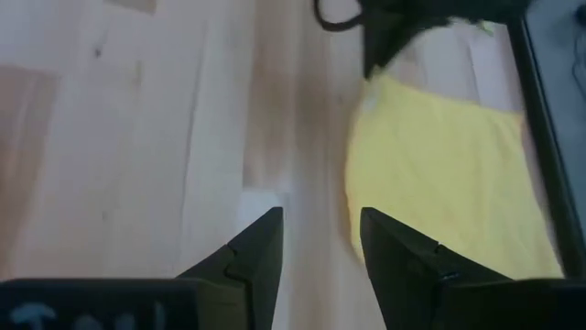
Question: how far sideways is the yellow towel at pixel [436, 166] from the tool tip
Round it. Use a full sentence.
Answer: For the fingers to line up with the yellow towel at pixel [436, 166], the hand should shift 15 centimeters right.

Question: Along the gripper's pointing direction, would the yellow towel at pixel [436, 166] lie beyond a 9 centimeters advance?
Answer: yes

